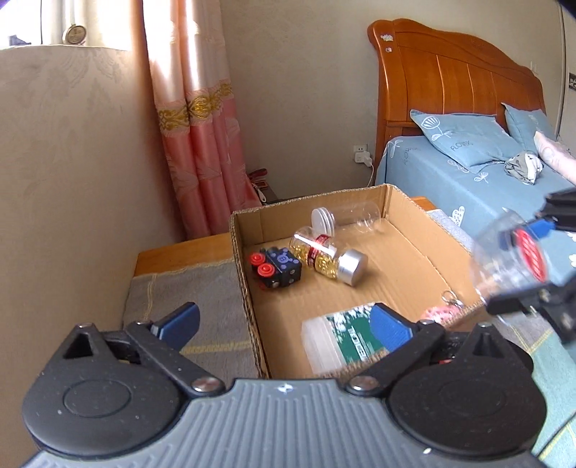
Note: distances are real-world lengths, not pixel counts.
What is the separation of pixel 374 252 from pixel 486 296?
0.731 ft

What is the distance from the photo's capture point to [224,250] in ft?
1.34

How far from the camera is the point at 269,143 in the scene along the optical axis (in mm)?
1269

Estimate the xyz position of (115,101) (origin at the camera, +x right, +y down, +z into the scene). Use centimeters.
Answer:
(-29.0, -24.0, 34.6)

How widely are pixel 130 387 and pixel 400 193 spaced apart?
401 millimetres

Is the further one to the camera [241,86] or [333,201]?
[241,86]

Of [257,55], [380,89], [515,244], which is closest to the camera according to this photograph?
[515,244]

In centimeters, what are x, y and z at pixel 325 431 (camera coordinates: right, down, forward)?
(0.8, 3.7, 4.2)

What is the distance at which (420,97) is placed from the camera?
1070 mm

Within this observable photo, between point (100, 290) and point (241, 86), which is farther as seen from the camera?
point (241, 86)

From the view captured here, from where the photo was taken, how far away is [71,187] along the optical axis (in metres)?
0.23

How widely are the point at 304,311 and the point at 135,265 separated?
28.7 centimetres

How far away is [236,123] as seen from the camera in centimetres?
92.9

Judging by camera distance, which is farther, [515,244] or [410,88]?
[410,88]

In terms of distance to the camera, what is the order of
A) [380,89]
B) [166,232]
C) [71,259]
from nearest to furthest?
[71,259], [166,232], [380,89]

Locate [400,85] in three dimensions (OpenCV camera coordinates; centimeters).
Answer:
(54.9, -74.1, 103.1)

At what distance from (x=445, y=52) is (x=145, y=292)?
5.436ft

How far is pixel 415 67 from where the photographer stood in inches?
39.49

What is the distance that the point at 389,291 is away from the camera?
304 mm

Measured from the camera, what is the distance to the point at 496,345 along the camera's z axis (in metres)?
0.07

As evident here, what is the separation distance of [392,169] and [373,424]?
1286 mm

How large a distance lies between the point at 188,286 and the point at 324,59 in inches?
47.72

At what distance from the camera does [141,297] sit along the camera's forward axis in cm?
33.0
